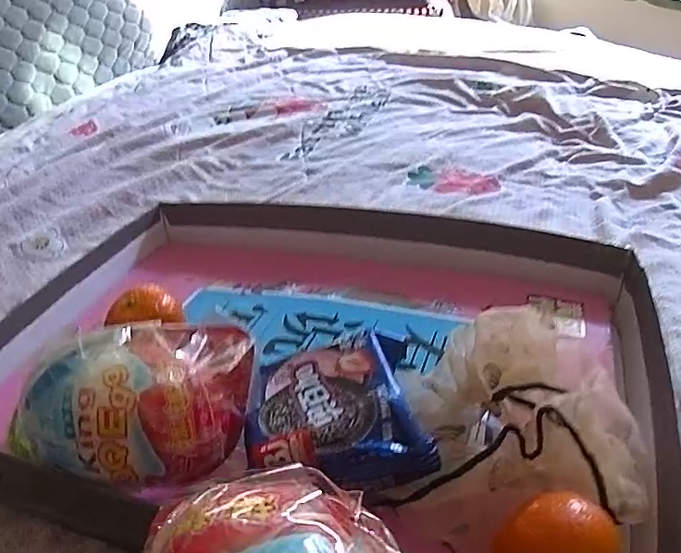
the surface at <226, 342> distance to camera: 17.5 centimetres.
the surface at <463, 129> distance to camera: 56.2 centimetres.
the shallow grey cardboard tray at <660, 374> distance to camera: 20.1 centimetres.
the surface at <18, 446> distance to camera: 18.8 centimetres.
the surface at <535, 25> distance to camera: 238.4 centimetres.
the surface at <346, 153> distance to camera: 50.3 centimetres.
